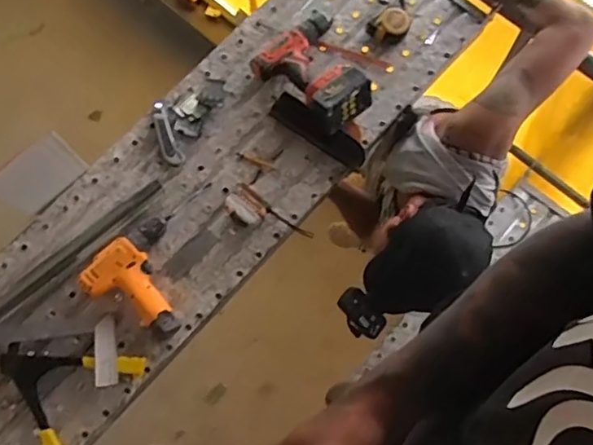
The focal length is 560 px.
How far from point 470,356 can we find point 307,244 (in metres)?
2.243

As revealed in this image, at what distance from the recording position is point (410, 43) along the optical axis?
1226mm

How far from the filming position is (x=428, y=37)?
49.12 inches

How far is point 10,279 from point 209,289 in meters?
0.378

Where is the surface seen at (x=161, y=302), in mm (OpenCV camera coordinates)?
(-243, 145, 1002)

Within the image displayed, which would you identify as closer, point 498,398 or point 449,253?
point 498,398

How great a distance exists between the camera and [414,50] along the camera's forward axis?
1.220 m

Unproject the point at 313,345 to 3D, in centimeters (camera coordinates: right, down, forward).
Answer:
(7.8, 59.1, 266.1)

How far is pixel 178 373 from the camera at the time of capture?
8.702 ft

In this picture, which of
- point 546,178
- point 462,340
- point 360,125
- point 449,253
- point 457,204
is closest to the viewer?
point 462,340

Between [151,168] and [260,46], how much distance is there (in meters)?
0.361

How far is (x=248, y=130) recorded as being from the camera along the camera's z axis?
1.169 metres

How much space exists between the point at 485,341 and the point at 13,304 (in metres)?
0.916

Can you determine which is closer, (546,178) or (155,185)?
(155,185)

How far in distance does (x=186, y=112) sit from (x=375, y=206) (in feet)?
1.686

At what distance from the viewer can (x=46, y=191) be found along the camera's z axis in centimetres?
110.3

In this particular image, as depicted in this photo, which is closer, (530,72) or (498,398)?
(498,398)

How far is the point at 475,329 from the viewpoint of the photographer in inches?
16.26

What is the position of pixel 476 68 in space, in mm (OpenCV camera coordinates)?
(595, -509, 1942)

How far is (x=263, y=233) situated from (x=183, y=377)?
1802 mm

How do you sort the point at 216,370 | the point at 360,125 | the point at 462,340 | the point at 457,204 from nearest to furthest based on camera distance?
the point at 462,340 < the point at 457,204 < the point at 360,125 < the point at 216,370

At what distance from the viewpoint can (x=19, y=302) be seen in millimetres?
1031

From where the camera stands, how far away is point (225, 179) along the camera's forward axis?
112.9cm
